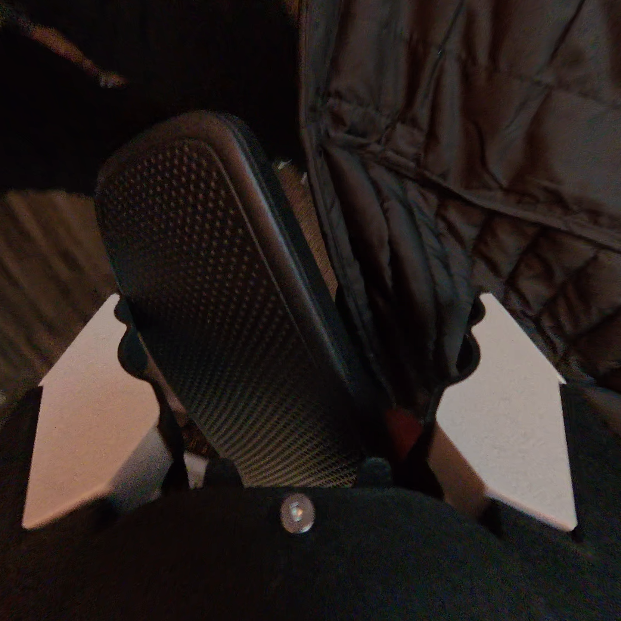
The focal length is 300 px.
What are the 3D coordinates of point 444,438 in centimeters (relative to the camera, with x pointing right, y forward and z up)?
(2.9, 6.8, -2.8)

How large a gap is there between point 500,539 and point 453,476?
1.5 centimetres

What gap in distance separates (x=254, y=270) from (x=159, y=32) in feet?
0.983

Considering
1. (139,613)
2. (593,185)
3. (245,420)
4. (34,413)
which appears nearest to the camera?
(139,613)

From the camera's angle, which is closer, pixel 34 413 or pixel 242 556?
pixel 242 556

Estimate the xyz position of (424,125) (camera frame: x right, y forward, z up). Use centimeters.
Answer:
(6.9, 18.3, 11.3)

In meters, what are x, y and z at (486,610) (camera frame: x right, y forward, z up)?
(0.023, 0.041, -0.040)

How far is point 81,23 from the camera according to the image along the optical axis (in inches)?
9.69

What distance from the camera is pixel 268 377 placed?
104 mm

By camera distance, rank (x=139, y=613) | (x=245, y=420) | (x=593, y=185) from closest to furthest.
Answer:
(x=139, y=613), (x=245, y=420), (x=593, y=185)

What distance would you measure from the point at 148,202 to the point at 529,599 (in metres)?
0.120

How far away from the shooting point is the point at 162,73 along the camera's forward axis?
0.263 m

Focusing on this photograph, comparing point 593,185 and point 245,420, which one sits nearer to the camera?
point 245,420

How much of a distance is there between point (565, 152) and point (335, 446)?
0.189 metres

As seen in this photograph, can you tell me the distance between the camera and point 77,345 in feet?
0.284

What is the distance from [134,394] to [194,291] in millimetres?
38

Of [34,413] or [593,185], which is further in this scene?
[593,185]

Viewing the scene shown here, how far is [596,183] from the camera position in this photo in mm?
161

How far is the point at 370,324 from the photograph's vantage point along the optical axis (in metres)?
0.225

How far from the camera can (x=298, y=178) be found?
12.49 inches

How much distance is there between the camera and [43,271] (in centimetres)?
154.3

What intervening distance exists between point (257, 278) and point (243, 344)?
0.086 feet

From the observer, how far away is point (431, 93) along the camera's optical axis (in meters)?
0.176
